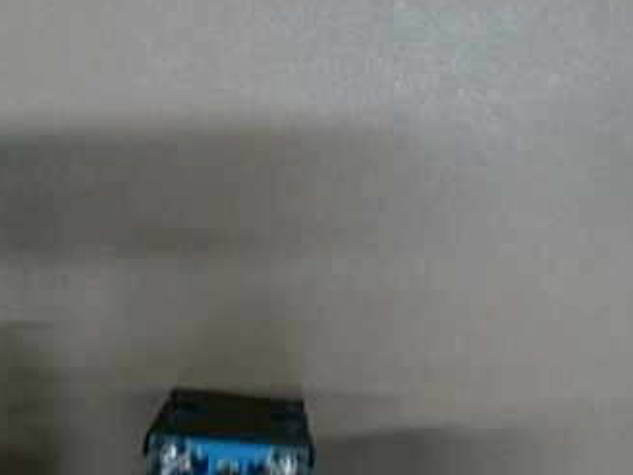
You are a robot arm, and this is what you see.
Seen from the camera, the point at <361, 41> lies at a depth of 17cm.
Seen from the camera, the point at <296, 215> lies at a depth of 18cm.
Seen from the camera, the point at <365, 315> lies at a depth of 18cm.
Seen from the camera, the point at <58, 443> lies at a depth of 18cm.
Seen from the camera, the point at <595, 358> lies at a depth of 18cm.
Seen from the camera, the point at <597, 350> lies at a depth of 18cm.
